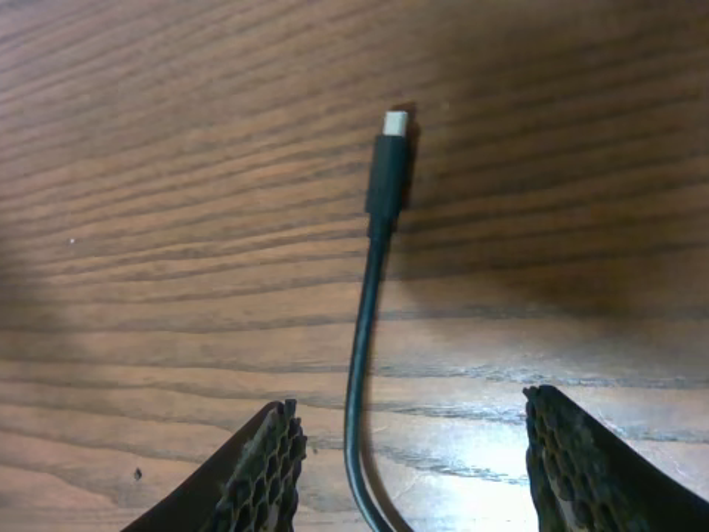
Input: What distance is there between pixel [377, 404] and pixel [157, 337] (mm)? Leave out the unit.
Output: 88
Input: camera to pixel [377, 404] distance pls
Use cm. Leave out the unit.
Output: 14.7
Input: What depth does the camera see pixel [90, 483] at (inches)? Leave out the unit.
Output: 8.0
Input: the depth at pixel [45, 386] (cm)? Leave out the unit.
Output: 20.9
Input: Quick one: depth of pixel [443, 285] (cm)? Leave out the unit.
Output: 13.6
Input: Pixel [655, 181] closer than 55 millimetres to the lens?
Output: no
